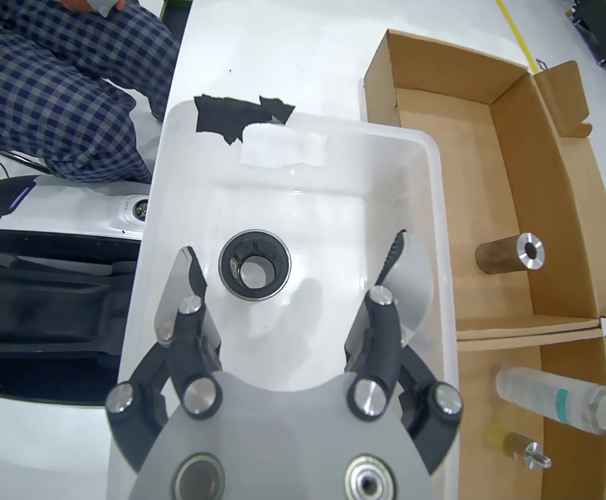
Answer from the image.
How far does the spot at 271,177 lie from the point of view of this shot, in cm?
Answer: About 23.3cm.
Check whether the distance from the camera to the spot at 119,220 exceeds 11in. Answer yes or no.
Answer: Yes.
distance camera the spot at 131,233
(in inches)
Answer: About 17.2in.
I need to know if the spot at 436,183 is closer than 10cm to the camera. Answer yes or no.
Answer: No.
